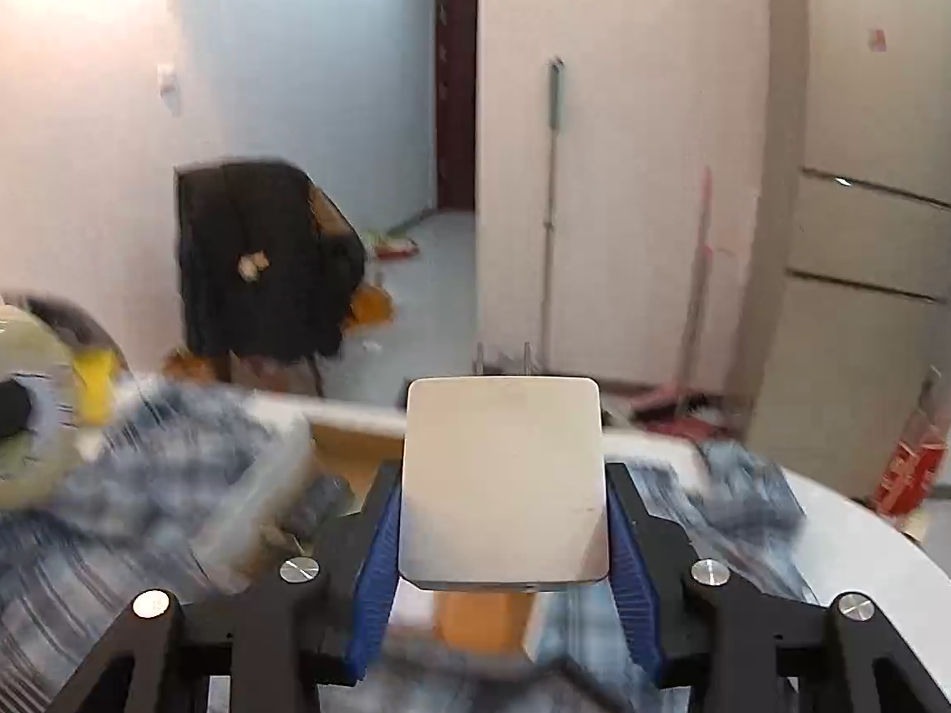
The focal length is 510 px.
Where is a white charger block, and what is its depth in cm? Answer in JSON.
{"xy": [502, 457], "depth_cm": 11.1}
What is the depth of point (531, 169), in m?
1.636
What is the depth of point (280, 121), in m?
2.381
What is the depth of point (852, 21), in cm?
77.9
